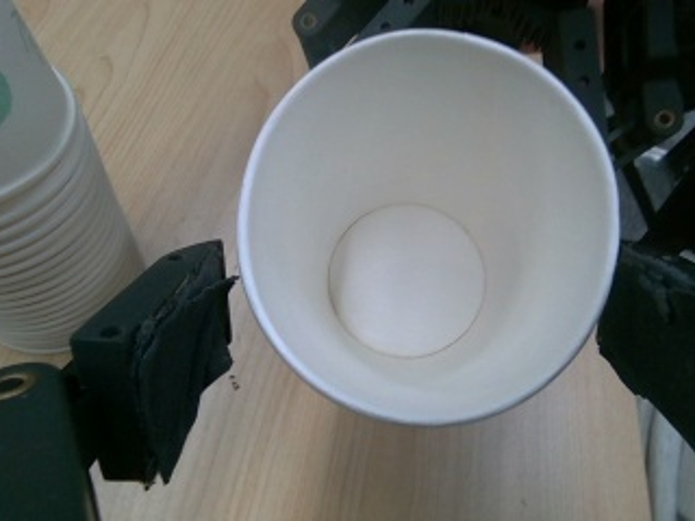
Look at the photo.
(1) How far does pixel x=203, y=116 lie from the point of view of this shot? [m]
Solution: 0.295 meters
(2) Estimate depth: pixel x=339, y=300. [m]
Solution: 0.116 meters
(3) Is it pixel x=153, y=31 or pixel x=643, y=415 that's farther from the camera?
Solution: pixel x=153, y=31
